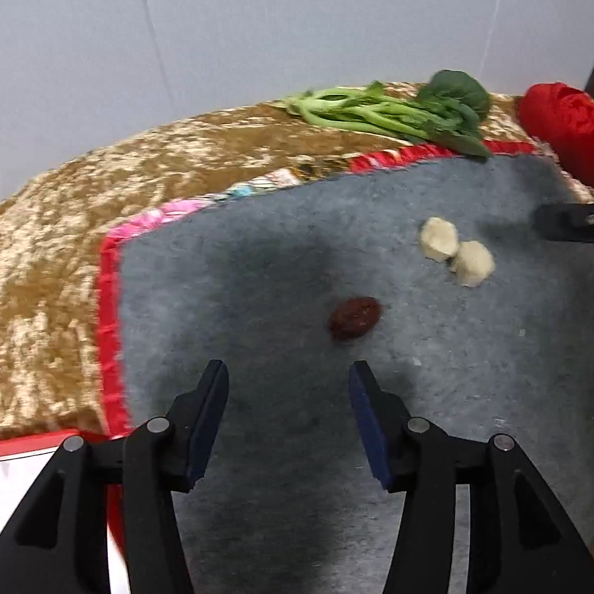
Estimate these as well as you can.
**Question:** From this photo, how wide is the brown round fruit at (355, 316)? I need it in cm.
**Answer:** Somewhere near 1.8 cm.

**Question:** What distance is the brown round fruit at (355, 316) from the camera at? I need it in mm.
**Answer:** Looks like 143 mm.

